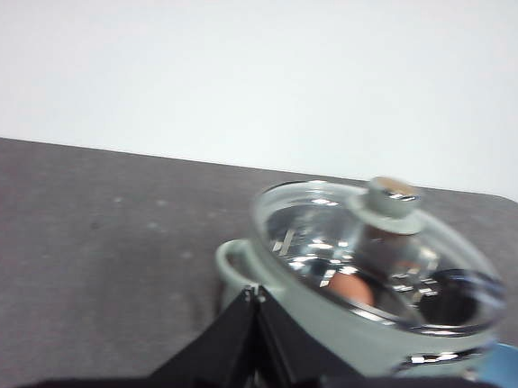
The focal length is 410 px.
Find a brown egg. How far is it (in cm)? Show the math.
Position in the image: (350, 287)
Edges: (333, 278), (373, 298)
Span in pixels = √((373 − 333)² + (298 − 278)²) = 45 px
True span ≈ 4.4 cm
Distance = focal length × true span ÷ span in pixels = 410 × 4.4 ÷ 45 = 40.1 cm
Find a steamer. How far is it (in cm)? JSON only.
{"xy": [338, 324], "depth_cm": 28.9}
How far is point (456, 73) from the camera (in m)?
0.870
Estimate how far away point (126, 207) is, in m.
0.604
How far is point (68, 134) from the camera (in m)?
0.751
